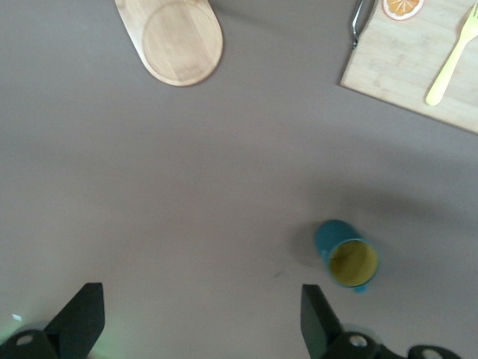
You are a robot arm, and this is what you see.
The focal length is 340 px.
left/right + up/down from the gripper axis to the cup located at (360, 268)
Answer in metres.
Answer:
right by 0.219 m, down by 0.108 m
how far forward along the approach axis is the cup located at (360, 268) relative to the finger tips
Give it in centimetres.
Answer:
33.7 cm
